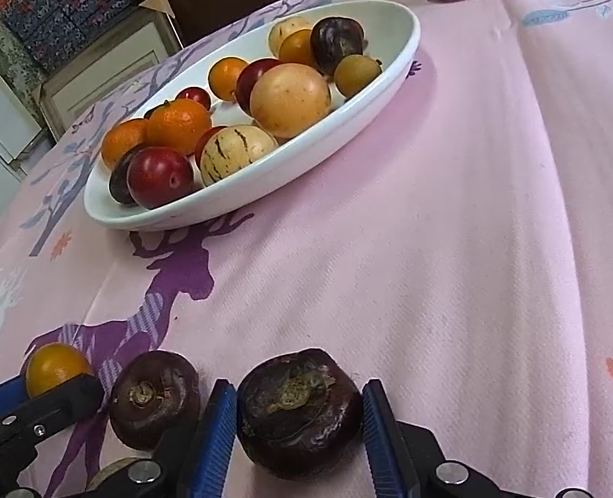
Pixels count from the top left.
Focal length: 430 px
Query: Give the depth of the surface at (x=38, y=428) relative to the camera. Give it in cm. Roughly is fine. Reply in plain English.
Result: Seen from the camera, the surface at (x=38, y=428) lies at a depth of 14 cm.
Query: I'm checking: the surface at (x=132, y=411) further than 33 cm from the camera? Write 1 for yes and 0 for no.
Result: 0
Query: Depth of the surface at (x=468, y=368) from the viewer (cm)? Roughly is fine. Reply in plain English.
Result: The distance between the lens and the surface at (x=468, y=368) is 12 cm.
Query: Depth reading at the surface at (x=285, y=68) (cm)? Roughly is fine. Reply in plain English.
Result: The distance from the camera to the surface at (x=285, y=68) comes out to 22 cm.
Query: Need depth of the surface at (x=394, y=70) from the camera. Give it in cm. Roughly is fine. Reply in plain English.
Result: From where the picture was taken, the surface at (x=394, y=70) is about 19 cm away.
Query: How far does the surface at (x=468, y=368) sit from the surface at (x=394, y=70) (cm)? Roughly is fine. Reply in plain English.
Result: The distance separating the surface at (x=394, y=70) and the surface at (x=468, y=368) is roughly 14 cm.
